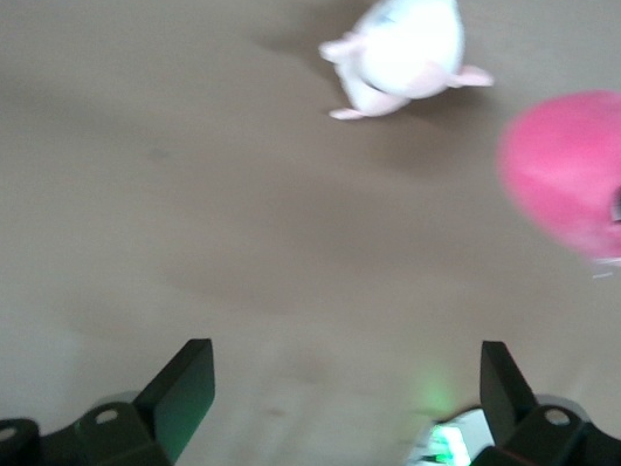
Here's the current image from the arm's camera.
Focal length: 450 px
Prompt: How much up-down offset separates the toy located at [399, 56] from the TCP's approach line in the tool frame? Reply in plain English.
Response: From the hand camera's perspective, the toy located at [399, 56] is offset from the gripper centerline by 16.5 cm up.

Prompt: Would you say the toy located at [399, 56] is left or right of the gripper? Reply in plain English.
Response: The side of the gripper that the toy located at [399, 56] is on is the right.

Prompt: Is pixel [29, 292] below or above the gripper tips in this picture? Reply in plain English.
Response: In the picture, pixel [29, 292] is above the gripper tips.

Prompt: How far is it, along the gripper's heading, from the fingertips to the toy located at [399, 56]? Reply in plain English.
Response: To be level with the toy located at [399, 56], the gripper must still advance 25.8 cm.

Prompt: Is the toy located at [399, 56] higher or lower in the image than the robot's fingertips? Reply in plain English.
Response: In the image, the toy located at [399, 56] appears higher than the robot's fingertips.

